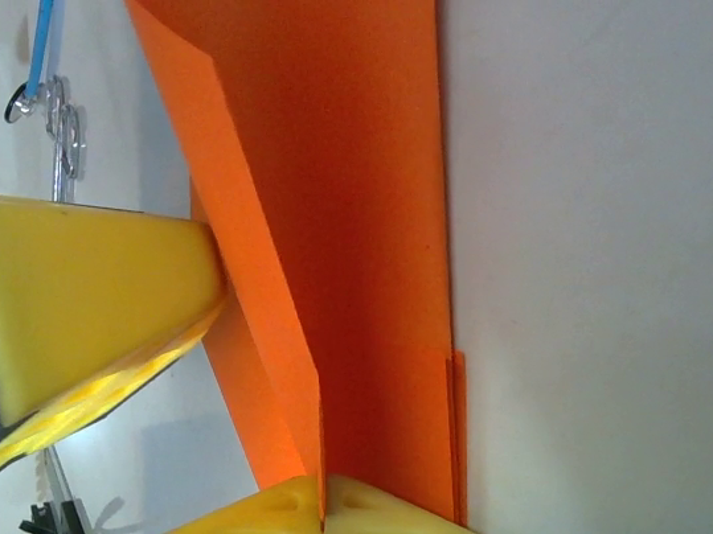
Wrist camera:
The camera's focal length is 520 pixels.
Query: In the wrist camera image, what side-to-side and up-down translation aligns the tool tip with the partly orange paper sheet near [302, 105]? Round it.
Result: That's 0cm to the left and 7cm up.
